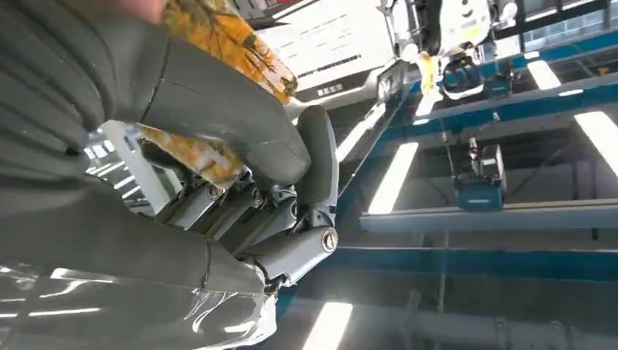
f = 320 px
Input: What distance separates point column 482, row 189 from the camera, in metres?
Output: 1.973 m.
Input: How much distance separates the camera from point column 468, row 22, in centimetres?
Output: 161.1 cm.
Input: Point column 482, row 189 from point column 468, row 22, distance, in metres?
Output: 0.988 m.
